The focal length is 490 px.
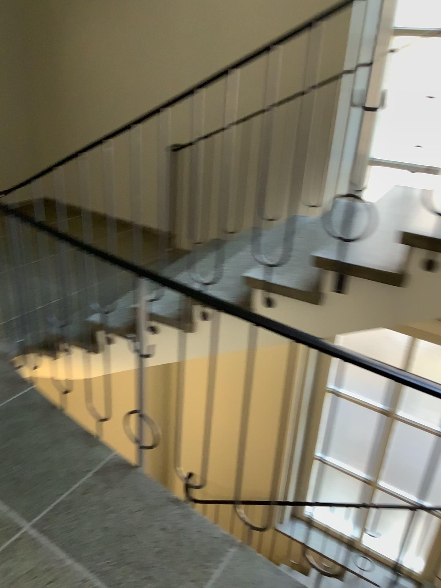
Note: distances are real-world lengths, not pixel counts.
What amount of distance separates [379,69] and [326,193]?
0.91 meters

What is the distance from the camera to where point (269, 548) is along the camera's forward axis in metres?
1.75

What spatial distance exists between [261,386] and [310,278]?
262 cm

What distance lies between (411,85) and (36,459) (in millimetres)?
3290

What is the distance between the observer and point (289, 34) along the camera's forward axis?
3.56m

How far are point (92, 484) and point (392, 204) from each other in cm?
202

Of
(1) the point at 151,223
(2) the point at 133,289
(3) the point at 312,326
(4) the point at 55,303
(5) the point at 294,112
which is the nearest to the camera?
(3) the point at 312,326

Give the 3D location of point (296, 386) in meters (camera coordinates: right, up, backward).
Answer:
(0.71, -0.91, -4.52)

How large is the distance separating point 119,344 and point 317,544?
4.84 ft

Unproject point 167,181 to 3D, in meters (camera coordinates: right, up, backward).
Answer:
(-0.49, 0.99, -4.58)

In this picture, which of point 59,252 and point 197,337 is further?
point 59,252

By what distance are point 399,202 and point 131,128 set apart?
113 inches

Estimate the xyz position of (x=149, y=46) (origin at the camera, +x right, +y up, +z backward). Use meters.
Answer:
(-0.61, 2.10, -4.24)

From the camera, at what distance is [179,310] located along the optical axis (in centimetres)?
248

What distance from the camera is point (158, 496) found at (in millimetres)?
1933

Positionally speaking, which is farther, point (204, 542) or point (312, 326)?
point (312, 326)

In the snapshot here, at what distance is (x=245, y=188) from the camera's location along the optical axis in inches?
162

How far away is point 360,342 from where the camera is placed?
2078mm

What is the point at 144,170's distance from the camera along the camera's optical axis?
4.69 meters

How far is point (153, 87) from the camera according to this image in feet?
14.3

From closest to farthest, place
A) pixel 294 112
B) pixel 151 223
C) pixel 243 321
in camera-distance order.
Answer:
pixel 243 321 < pixel 294 112 < pixel 151 223

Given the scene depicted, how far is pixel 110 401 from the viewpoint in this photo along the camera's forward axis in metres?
2.43

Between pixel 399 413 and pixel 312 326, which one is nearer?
pixel 312 326
